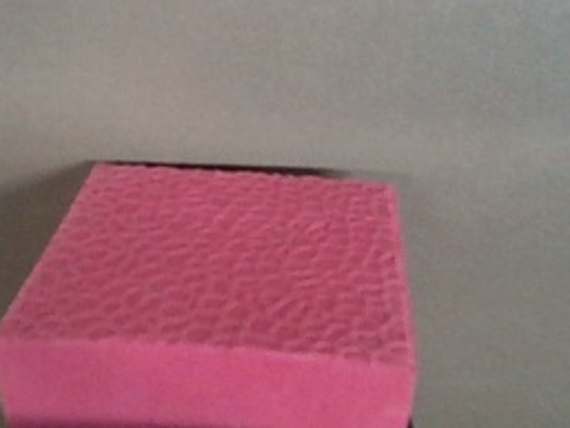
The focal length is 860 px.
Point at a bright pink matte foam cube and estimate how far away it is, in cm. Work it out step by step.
Location: (205, 344)
Endpoints: (3, 404), (411, 404)
Size in pixels = 411 − 3 = 408 px
True size ≈ 5.8 cm
Depth = focal length × true size / size in pixels = 860 × 5.8 / 408 = 12.2 cm
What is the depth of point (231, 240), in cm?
14.7
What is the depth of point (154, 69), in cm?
17.2
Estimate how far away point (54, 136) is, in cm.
17.2
